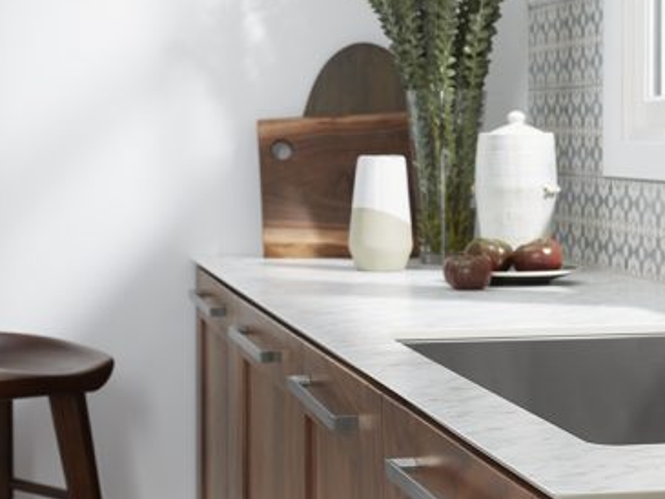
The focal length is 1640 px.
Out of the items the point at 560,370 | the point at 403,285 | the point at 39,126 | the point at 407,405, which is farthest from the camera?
the point at 39,126

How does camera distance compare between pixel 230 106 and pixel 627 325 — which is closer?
pixel 627 325

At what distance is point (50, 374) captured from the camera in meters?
2.57

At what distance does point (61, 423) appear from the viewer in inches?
103

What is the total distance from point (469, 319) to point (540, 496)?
92cm

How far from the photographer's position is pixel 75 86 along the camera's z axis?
119 inches

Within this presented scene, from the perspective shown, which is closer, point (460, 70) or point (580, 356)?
point (580, 356)

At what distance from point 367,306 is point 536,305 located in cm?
23

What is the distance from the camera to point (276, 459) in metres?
2.24

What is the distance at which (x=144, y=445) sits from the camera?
10.2 ft

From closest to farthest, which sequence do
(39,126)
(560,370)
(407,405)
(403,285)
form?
(407,405) → (560,370) → (403,285) → (39,126)

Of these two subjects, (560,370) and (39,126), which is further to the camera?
(39,126)

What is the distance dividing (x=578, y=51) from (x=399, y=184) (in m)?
0.42

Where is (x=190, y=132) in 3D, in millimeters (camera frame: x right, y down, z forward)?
(-263, -218, 3079)

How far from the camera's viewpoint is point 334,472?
1.85 m

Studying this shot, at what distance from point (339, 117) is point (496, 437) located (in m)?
1.86

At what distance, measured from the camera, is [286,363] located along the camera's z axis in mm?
2109

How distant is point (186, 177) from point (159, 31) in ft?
0.89

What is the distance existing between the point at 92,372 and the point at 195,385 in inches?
20.6

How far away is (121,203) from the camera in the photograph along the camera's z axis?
3063 millimetres

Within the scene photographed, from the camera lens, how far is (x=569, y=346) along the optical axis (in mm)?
1900

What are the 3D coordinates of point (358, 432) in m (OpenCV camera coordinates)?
(0.03, 0.19, 1.69)

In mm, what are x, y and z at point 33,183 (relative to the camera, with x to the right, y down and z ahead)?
(-538, -121, 3026)
